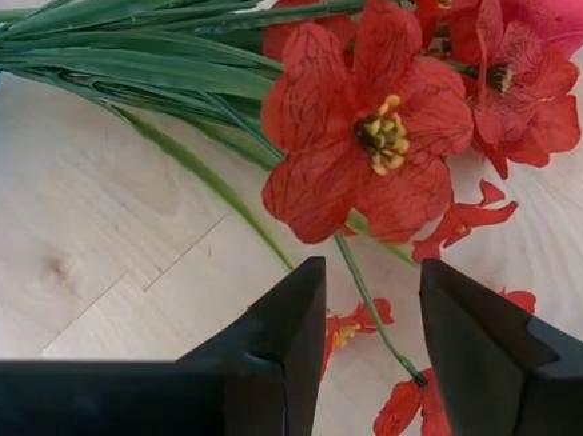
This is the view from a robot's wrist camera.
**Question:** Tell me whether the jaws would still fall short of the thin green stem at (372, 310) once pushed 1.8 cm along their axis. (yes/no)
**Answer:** Yes

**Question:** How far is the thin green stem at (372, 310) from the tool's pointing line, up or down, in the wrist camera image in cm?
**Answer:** Down by 3.9 cm

